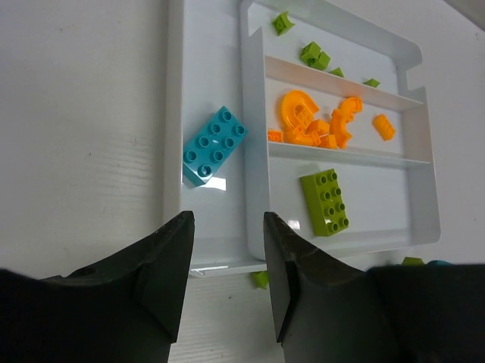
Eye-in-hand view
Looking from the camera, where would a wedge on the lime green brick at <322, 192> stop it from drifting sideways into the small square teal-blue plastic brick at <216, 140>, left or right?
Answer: left
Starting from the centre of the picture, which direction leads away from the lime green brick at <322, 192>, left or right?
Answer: left
